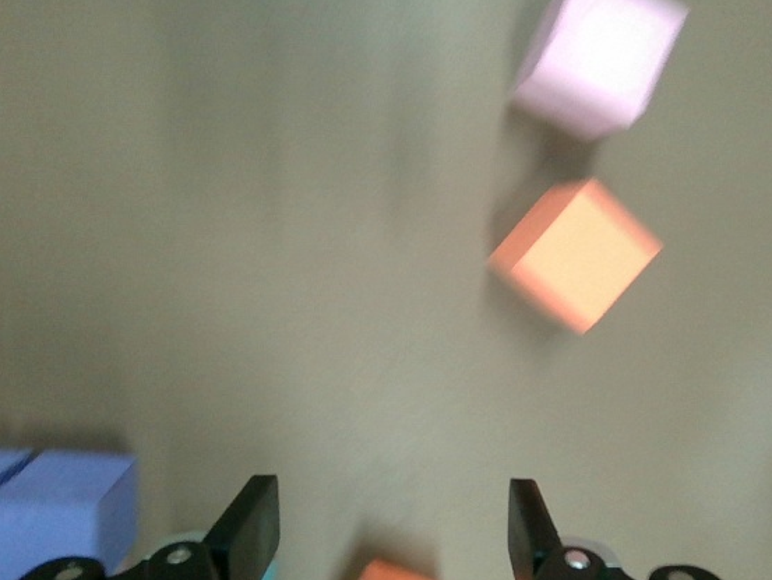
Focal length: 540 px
If I rotate the picture 270 degrees clockwise, is the gripper below or above the purple block @ (x=607, y=34)?
a: below
b: above
Answer: a: below
Does the purple block @ (x=607, y=34) appear somewhere other than right of the photo's centre?
a: no
b: yes
Answer: a: no
